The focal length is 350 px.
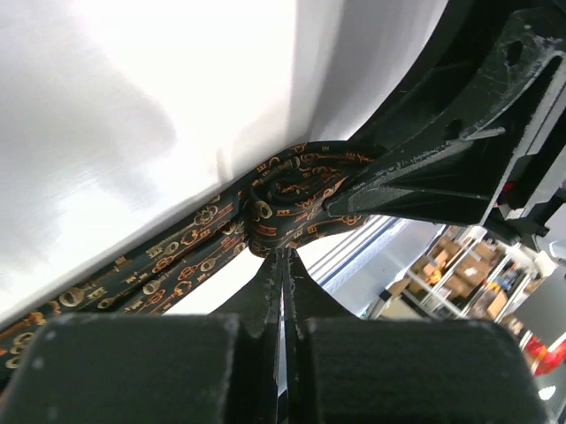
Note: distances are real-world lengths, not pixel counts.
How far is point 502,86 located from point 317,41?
75 mm

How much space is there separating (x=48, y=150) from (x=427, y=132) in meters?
0.14

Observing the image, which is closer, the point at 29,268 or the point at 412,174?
the point at 29,268

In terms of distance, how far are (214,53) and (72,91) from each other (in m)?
0.05

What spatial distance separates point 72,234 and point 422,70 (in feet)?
0.59

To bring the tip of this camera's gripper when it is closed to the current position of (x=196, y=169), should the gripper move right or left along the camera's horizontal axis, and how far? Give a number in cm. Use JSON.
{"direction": "left", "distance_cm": 3.5}

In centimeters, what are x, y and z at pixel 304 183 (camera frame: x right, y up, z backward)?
(1.0, 1.5, -17.7)

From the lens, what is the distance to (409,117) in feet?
0.60

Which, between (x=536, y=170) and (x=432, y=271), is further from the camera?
(x=432, y=271)

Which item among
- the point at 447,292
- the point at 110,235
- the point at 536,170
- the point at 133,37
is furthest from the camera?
the point at 447,292

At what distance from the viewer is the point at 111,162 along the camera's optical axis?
11.4 cm

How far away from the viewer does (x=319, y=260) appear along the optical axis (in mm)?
342

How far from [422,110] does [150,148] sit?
13.4 cm

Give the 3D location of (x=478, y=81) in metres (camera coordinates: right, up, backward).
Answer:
(0.075, 0.051, -0.133)

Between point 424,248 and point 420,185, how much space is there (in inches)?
33.25

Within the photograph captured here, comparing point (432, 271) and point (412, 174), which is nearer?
point (412, 174)

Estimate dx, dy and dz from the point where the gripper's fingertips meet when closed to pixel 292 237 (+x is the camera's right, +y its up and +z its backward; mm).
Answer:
(6, 5, -33)

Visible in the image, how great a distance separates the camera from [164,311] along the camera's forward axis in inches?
7.06

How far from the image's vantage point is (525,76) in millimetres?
118

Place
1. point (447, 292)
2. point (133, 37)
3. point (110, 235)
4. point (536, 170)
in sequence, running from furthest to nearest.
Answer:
point (447, 292) > point (536, 170) > point (110, 235) > point (133, 37)

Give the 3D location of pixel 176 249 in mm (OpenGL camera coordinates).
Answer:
(-50, -17, -159)

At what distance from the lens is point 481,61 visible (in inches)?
6.14

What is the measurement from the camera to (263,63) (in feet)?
0.44

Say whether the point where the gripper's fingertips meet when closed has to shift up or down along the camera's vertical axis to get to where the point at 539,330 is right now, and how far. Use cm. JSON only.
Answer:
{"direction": "down", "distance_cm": 32.1}

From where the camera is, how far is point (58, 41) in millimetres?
84

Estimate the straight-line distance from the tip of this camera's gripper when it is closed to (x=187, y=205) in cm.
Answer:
4.6

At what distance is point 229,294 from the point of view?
0.800 feet
